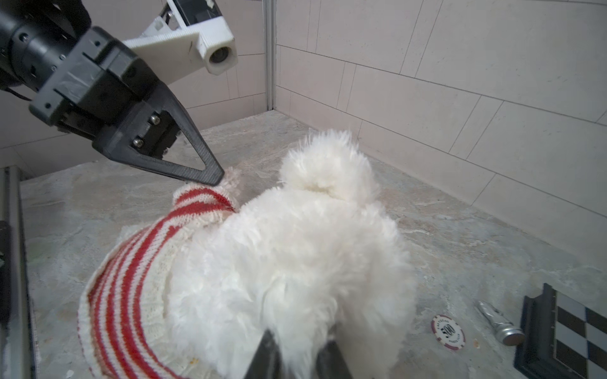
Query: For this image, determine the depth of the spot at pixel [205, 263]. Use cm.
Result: approximately 11.2 centimetres
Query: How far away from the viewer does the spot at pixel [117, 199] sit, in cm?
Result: approximately 43.4 centimetres
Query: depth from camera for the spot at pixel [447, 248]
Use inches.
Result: approximately 15.5 inches
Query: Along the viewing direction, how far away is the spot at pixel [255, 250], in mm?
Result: approximately 95 millimetres
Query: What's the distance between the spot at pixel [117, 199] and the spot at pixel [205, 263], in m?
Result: approximately 0.448 metres
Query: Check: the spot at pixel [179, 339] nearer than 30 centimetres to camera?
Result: yes
